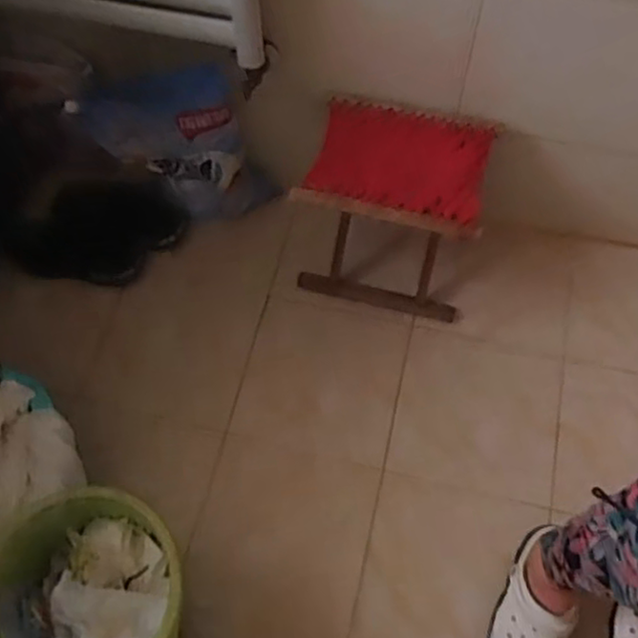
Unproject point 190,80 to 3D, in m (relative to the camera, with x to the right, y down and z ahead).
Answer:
(-0.229, -0.424, 1.214)

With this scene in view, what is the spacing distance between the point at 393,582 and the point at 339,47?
3.074 ft

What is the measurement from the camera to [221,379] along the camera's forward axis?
1.351 m

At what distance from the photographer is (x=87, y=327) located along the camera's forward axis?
1480 mm

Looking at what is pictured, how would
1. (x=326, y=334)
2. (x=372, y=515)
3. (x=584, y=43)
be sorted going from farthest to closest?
1. (x=326, y=334)
2. (x=372, y=515)
3. (x=584, y=43)

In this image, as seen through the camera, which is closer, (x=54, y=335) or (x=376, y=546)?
(x=376, y=546)

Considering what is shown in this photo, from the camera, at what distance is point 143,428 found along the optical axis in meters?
1.266

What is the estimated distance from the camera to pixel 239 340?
4.533ft

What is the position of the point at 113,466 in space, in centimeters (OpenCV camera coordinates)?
(-37.2, 26.6, 123.1)

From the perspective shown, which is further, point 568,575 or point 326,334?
point 326,334

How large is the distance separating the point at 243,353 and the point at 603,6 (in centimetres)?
86.8

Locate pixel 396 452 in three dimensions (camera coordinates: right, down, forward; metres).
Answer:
(0.144, 0.247, 1.262)

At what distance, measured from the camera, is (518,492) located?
121.0 centimetres

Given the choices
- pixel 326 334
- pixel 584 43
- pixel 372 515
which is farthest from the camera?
pixel 326 334

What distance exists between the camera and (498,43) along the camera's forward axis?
3.550 ft

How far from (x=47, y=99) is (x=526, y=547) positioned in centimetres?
124.2

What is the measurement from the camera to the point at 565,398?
128.6cm

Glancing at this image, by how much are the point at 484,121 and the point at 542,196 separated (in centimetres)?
22.4

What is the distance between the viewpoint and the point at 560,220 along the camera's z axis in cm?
139.1

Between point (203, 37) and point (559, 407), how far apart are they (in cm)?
92.2

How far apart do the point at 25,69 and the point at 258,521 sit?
38.13 inches

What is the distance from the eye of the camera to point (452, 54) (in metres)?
1.103

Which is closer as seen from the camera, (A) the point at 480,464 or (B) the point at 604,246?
(A) the point at 480,464
